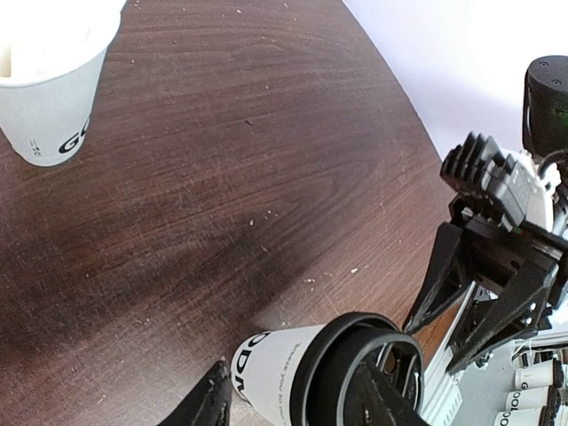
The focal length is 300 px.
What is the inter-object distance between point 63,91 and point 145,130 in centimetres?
11.4

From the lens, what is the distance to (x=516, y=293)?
0.430 feet

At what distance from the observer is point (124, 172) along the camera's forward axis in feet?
0.66

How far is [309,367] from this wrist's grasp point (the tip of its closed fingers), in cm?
3.4

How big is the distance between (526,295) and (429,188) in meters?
0.37

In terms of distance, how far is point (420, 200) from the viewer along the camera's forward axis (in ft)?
1.42

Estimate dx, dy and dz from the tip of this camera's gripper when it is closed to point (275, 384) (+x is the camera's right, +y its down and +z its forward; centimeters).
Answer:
(-0.9, 3.0, 4.4)

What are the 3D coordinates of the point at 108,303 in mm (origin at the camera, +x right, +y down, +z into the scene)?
(-124, 55, 172)

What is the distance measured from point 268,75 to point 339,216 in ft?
0.60

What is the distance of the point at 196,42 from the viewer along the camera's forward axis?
0.27 metres

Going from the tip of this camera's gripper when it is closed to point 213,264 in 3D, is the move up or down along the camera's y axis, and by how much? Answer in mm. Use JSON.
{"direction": "up", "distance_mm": 20}

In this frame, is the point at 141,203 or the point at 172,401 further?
the point at 141,203

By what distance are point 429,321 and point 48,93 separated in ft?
0.87

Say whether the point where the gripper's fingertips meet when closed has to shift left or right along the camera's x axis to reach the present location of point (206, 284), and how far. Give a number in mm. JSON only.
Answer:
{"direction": "left", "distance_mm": 66}

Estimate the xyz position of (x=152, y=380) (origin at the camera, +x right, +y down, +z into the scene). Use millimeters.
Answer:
(-97, 110, 172)

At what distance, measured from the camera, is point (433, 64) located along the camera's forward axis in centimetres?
51.1

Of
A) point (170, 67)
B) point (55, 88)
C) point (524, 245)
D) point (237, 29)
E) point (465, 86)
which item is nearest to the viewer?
point (55, 88)

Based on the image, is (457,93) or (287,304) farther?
(457,93)

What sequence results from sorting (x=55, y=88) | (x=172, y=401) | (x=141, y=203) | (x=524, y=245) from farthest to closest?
1. (x=141, y=203)
2. (x=172, y=401)
3. (x=524, y=245)
4. (x=55, y=88)

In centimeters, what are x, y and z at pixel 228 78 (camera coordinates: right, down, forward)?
(-6.6, -15.1, 28.5)

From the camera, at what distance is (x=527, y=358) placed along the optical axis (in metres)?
0.63

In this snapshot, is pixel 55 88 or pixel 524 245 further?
pixel 524 245

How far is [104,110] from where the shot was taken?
0.659ft

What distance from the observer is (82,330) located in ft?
0.51

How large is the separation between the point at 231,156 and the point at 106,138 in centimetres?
11.0

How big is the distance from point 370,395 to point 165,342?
0.16 m

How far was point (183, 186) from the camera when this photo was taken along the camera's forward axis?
0.23 metres
